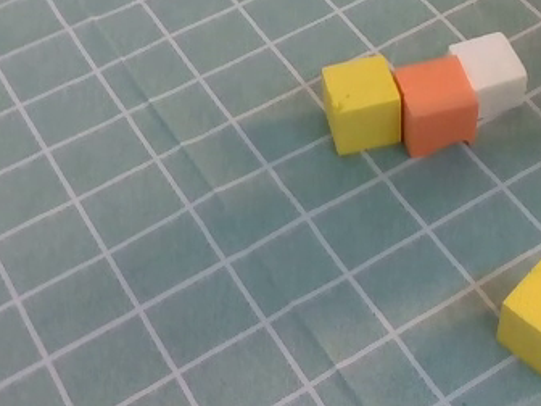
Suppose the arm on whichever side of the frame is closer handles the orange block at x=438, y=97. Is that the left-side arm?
No
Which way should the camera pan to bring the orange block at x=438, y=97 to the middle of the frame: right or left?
Right
